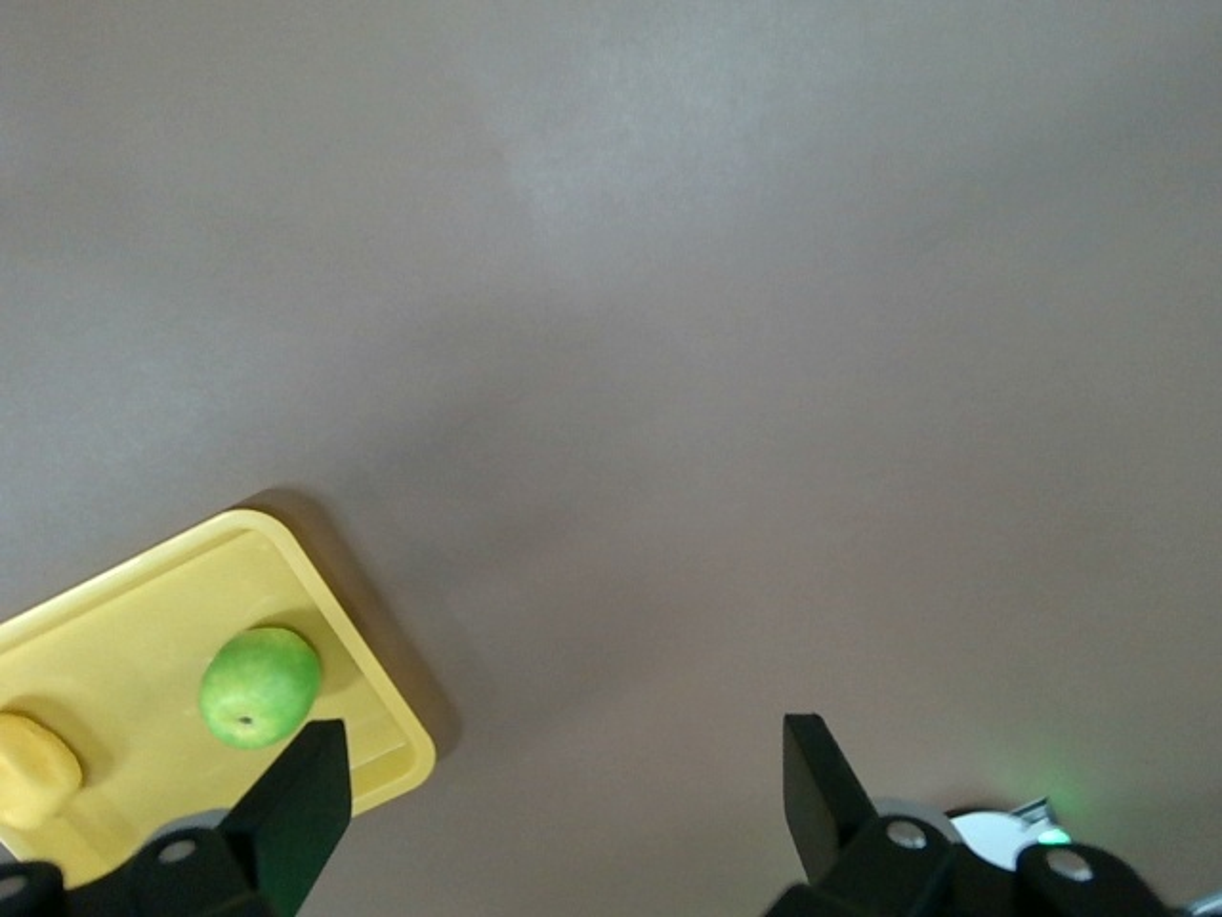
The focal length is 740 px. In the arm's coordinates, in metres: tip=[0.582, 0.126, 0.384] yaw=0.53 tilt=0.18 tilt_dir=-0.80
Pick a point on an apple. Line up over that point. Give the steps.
Apple: at (260, 688)
Going straight down, the gripper lands at: (571, 391)
Gap right in the picture ≈ -0.220 m
Gap up in the picture ≈ -0.191 m
Picture right, in the arm's axes = (cos(yaw), sin(yaw)) = (cos(0.53), sin(0.53)) = (0.863, 0.506)
Picture up, in the arm's axes = (-sin(yaw), cos(yaw)) = (-0.506, 0.863)
Move = gap right * picture right + gap up * picture up = -0.220 * (0.863, 0.506) + (-0.191) * (-0.506, 0.863) = (-0.093, -0.276) m
Goal = tip + move = (0.582, 0.126) + (-0.093, -0.276) = (0.489, -0.150) m
Distance to move = sqrt((-0.093)^2 + (-0.276)^2) = 0.291 m
Already lined up (within 0.02 m)? 0.291 >= 0.02, so no
